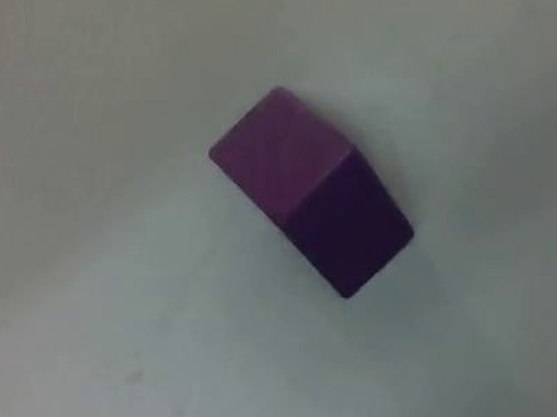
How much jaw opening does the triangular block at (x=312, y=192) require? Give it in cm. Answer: 2.8 cm
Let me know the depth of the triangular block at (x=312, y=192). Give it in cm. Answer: 20.5 cm
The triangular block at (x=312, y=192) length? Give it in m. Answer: 0.056 m
